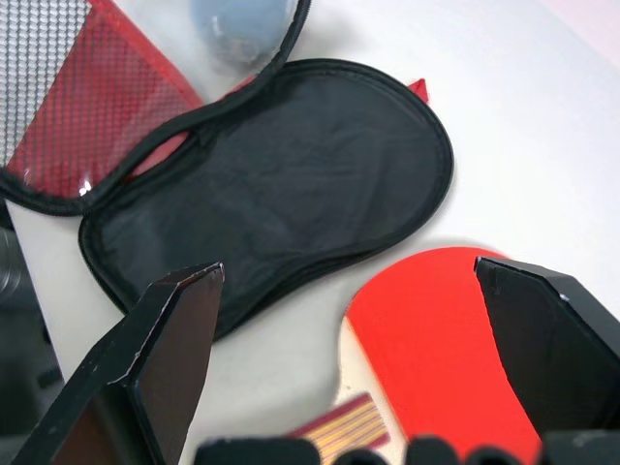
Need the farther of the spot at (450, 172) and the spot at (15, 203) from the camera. Given the spot at (450, 172) and the spot at (15, 203), the farther one from the lens is the spot at (450, 172).
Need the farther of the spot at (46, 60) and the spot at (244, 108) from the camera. Given the spot at (46, 60) and the spot at (244, 108), the farther one from the lens is the spot at (244, 108).
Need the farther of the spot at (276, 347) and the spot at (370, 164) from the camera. Given the spot at (276, 347) and the spot at (370, 164), the farther one from the lens is the spot at (370, 164).
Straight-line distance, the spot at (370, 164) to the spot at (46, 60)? The distance separating the spot at (370, 164) and the spot at (46, 60) is roughly 0.21 meters.
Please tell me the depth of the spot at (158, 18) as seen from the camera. The spot at (158, 18) sits 0.30 meters from the camera.
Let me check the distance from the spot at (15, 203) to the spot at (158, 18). A straight line from the spot at (15, 203) to the spot at (158, 18) would be 0.18 meters long.
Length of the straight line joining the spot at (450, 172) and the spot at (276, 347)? The spot at (276, 347) lies at a distance from the spot at (450, 172) of about 0.17 meters.
